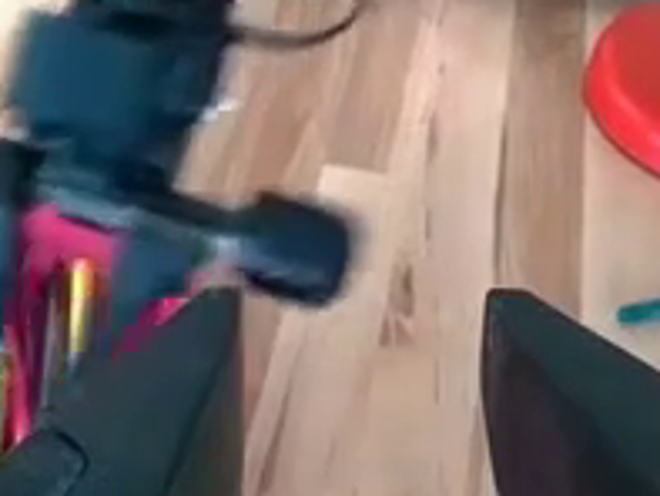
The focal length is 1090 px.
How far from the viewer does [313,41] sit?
60.7cm

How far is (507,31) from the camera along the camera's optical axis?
0.645 m

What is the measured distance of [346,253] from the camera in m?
0.360

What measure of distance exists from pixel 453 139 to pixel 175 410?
510mm

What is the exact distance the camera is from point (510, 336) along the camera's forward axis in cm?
9.7

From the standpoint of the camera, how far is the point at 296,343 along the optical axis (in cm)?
48.1

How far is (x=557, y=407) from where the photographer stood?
0.284ft

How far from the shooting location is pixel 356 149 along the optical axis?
1.854ft

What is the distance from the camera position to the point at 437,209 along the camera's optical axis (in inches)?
21.38

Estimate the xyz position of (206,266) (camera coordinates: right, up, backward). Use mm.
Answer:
(-42, -6, -365)

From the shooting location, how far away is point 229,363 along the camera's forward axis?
0.093 metres

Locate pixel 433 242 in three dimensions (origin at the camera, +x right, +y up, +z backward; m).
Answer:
(0.049, 0.003, -0.527)

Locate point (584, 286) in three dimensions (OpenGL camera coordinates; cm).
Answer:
(11.9, -1.7, -51.9)
